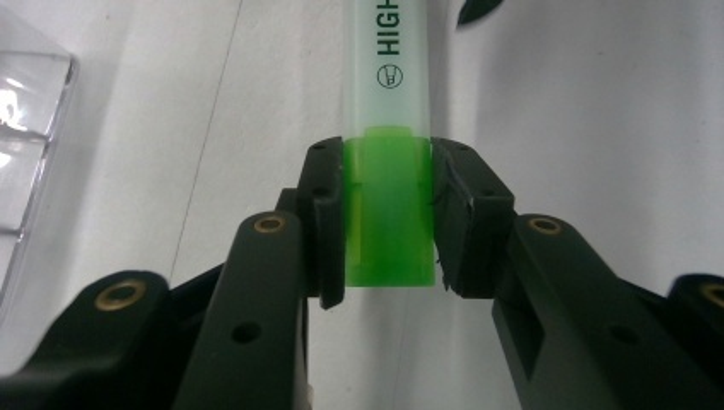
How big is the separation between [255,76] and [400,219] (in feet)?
0.354

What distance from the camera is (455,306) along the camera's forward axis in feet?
0.434

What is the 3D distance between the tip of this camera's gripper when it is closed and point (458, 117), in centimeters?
6.0

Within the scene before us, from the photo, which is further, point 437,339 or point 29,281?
point 29,281

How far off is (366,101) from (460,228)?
0.039 m

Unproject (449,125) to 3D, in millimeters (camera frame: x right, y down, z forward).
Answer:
(35, -32, 147)

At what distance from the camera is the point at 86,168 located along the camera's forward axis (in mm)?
159

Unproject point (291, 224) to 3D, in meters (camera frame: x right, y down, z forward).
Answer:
(-0.014, 0.004, 0.075)

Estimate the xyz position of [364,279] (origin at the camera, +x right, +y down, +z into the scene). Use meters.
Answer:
(0.001, 0.018, 0.088)

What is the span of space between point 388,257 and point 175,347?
0.156ft

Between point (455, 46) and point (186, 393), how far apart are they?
6.01 inches

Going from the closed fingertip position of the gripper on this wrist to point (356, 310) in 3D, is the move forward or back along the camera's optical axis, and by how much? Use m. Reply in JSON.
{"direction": "forward", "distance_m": 0.028}

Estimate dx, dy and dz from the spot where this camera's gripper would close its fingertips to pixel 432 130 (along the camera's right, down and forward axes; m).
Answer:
(0.023, -0.025, 0.039)

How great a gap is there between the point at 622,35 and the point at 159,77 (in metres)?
0.196

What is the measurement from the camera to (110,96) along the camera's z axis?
0.165 m

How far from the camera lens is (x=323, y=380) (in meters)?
0.132

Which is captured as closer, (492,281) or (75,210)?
(492,281)

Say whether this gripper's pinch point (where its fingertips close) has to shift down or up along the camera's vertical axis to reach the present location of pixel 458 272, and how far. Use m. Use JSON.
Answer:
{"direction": "down", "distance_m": 0.020}

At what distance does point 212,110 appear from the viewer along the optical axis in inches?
6.25

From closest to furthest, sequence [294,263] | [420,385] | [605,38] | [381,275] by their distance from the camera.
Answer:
1. [294,263]
2. [381,275]
3. [420,385]
4. [605,38]

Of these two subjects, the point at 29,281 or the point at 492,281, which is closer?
the point at 492,281

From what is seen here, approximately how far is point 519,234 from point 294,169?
3.85 inches

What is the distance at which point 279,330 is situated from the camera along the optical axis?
0.053 m

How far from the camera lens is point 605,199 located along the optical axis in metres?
0.135

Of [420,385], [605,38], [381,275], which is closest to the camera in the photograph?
[381,275]

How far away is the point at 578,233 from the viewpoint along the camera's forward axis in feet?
0.247

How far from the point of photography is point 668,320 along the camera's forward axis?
0.065 metres
